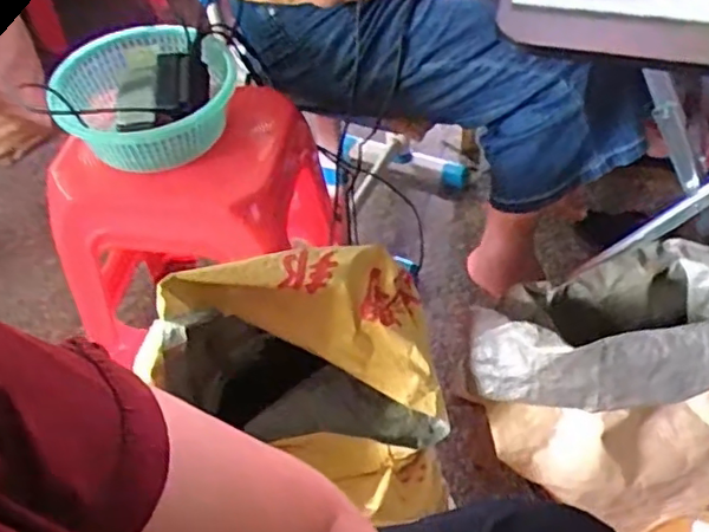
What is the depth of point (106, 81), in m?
0.912
